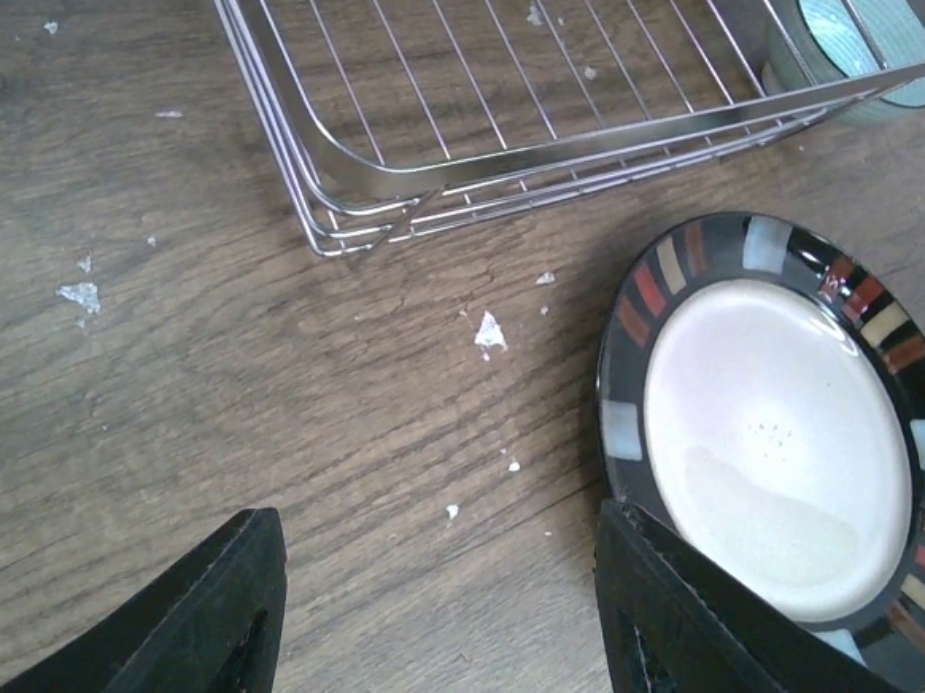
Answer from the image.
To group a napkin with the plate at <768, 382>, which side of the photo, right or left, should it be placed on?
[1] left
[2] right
[2] right

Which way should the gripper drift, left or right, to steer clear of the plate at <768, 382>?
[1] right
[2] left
[2] left

